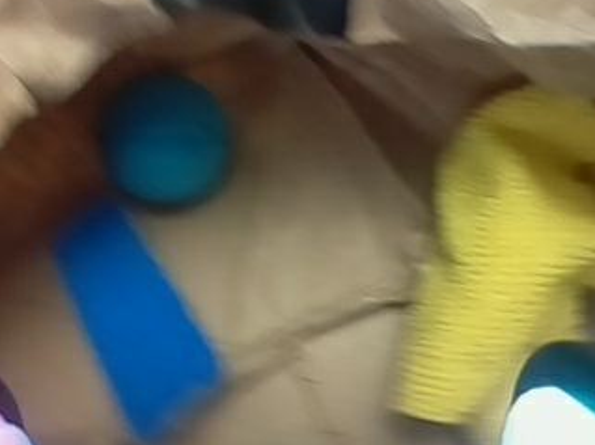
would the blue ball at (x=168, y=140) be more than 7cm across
nope

